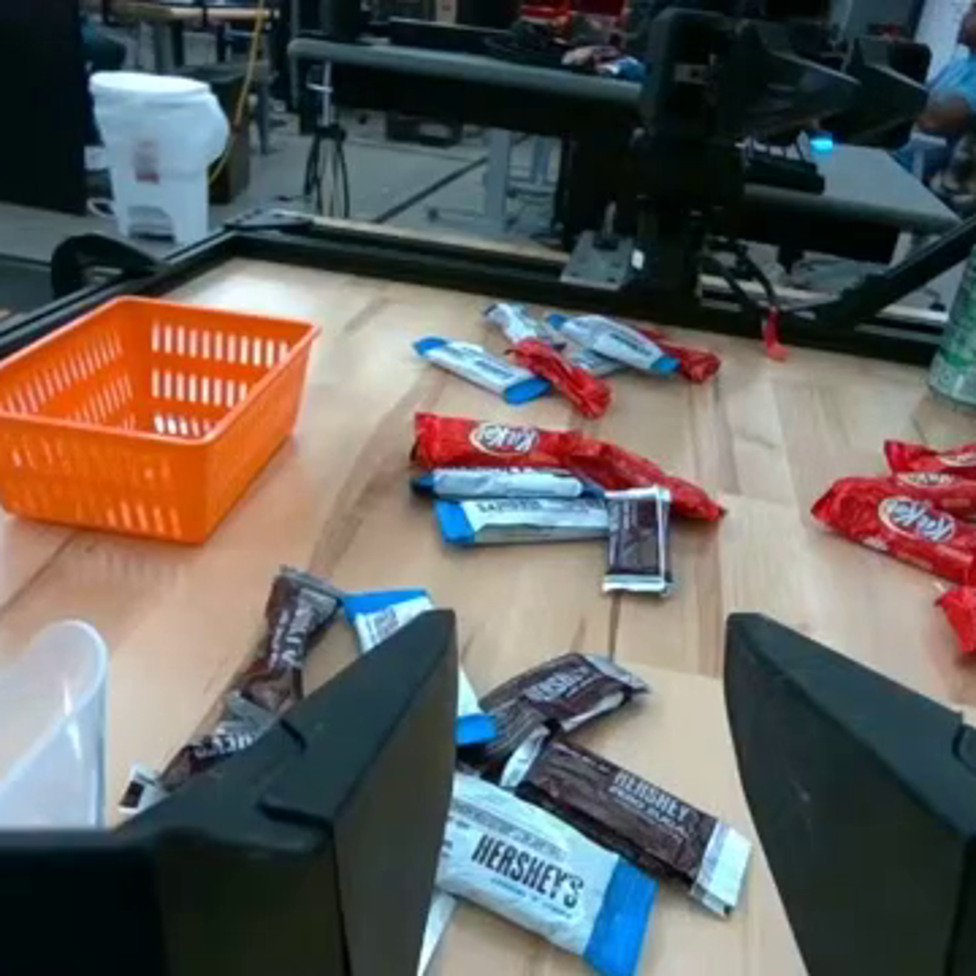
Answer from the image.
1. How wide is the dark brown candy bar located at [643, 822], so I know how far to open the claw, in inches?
0.9 in
